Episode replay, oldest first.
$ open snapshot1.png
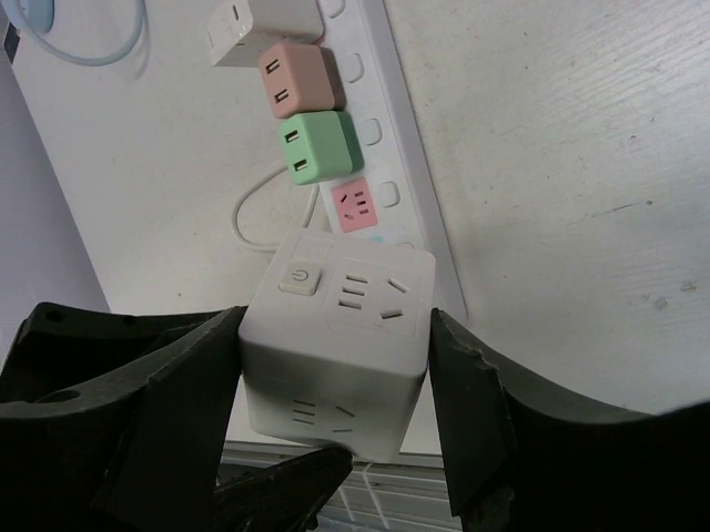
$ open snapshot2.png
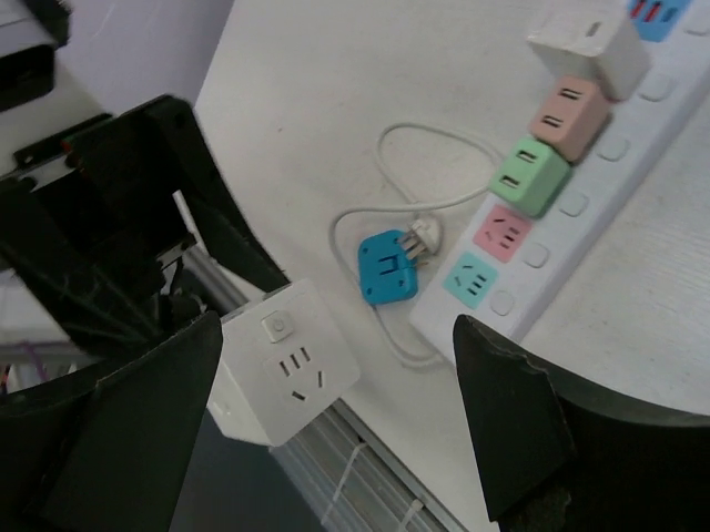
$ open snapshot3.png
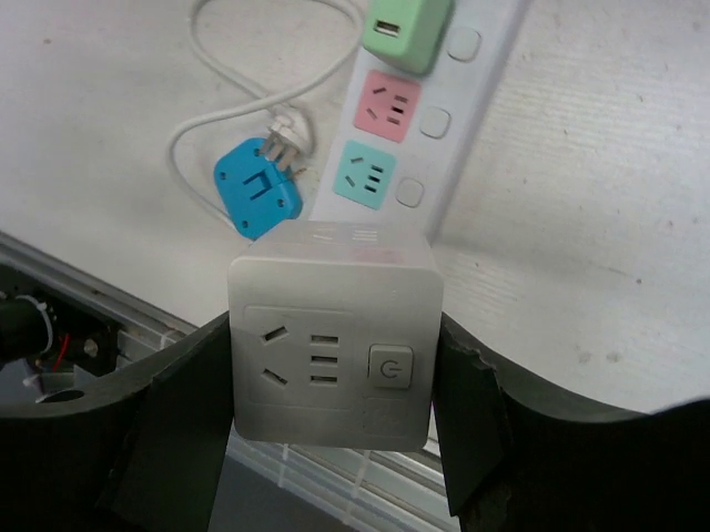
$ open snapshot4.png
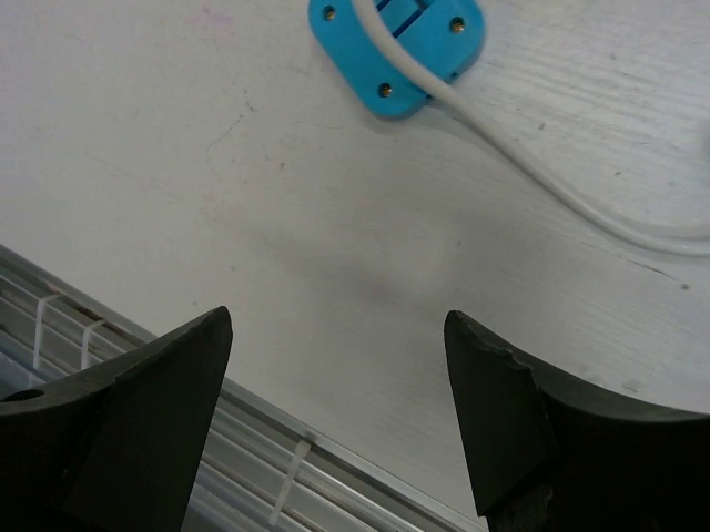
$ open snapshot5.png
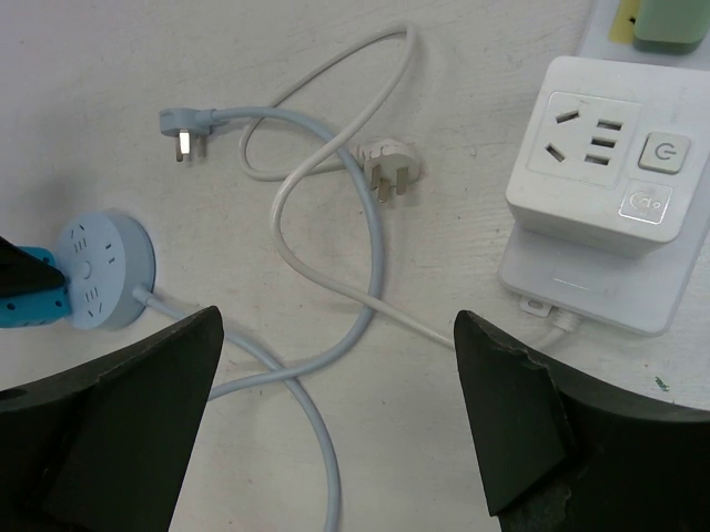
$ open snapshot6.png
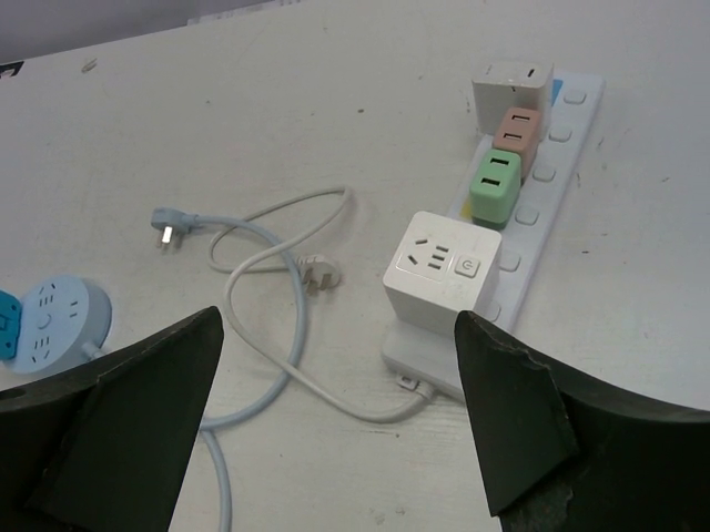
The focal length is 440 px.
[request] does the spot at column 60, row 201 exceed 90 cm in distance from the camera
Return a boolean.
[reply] false
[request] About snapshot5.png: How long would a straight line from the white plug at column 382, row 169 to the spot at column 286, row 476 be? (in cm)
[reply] About 22.0 cm apart.
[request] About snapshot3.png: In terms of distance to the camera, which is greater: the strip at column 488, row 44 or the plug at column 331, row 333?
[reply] The strip is the more distant one.
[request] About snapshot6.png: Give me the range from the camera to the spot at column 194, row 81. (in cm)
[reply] The spot at column 194, row 81 sits about 56.7 cm away.
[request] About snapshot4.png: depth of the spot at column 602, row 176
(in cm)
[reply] Close to 17.2 cm.
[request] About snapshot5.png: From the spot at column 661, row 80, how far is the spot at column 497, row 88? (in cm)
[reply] approx 12.0 cm
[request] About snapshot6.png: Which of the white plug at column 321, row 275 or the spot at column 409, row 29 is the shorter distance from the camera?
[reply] Pretty sure it's the white plug at column 321, row 275.
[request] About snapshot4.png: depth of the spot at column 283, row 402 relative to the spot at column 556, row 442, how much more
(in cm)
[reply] About 18.8 cm.
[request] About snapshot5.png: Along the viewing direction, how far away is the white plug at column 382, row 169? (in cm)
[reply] Somewhere near 26.2 cm.
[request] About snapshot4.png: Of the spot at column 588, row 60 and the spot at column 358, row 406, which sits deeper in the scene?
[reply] The spot at column 358, row 406.
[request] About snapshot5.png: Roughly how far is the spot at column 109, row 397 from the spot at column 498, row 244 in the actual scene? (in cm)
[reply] ~21.7 cm
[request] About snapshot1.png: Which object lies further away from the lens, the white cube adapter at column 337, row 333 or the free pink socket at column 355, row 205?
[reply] The free pink socket is further away.
